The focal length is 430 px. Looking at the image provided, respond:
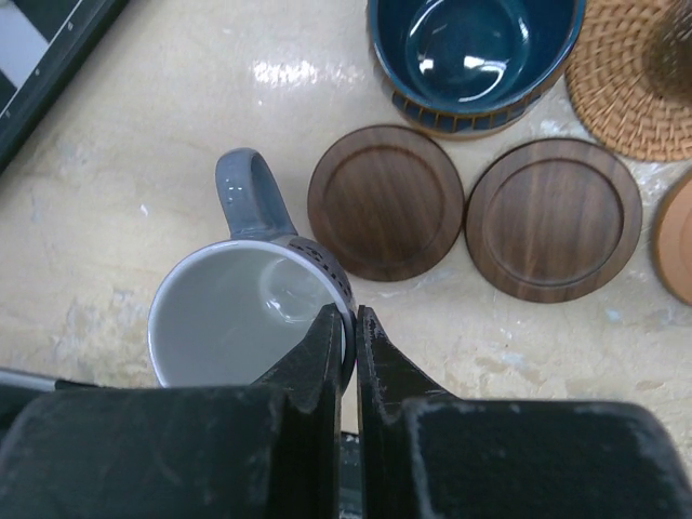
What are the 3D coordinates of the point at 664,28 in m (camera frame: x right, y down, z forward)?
(0.125, -0.096, 0.170)

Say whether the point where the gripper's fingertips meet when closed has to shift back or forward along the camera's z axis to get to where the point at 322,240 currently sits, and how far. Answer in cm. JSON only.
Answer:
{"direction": "forward", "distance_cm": 10.5}

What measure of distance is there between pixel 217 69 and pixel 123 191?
0.340 ft

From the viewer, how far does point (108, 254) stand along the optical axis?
29.5cm

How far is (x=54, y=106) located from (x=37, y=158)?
0.129ft

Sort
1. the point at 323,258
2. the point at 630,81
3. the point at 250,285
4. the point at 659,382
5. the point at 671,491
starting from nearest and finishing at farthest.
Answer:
the point at 671,491 → the point at 323,258 → the point at 250,285 → the point at 630,81 → the point at 659,382

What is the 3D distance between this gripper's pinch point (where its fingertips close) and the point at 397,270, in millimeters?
105

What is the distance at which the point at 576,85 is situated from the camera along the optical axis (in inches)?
8.20

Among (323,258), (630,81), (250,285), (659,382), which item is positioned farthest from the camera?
(659,382)

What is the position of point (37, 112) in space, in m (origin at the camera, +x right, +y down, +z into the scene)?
(-0.194, -0.094, 0.257)

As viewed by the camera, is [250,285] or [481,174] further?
[481,174]

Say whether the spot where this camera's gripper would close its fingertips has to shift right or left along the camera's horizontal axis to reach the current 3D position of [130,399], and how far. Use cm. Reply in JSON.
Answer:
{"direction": "left", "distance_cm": 1.6}

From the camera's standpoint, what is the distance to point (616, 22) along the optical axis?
19.7cm

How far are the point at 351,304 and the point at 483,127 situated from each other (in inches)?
3.94

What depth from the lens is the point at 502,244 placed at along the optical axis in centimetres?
23.4

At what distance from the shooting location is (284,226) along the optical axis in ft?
0.534

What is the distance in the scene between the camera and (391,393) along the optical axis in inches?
2.96

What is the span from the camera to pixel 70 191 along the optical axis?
28.8 centimetres

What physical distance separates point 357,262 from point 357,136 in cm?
7.2

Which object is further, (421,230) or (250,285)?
(421,230)

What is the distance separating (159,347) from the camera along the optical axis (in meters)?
0.138

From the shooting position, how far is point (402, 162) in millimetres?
233

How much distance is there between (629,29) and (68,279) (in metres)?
0.375

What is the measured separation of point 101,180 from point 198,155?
75 mm

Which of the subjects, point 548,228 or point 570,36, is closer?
point 570,36

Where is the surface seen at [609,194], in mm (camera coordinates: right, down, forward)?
(131, -37, 217)

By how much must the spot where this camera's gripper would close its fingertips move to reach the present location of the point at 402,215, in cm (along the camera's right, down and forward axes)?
(2.9, -4.6, 9.2)
